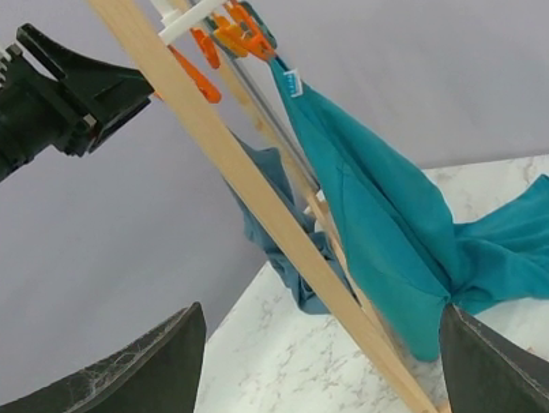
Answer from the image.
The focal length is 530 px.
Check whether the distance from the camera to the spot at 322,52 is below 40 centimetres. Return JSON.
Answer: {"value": false}
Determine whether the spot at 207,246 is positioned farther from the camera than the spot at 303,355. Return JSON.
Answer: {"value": true}
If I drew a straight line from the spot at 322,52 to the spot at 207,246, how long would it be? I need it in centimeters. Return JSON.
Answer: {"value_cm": 42.7}
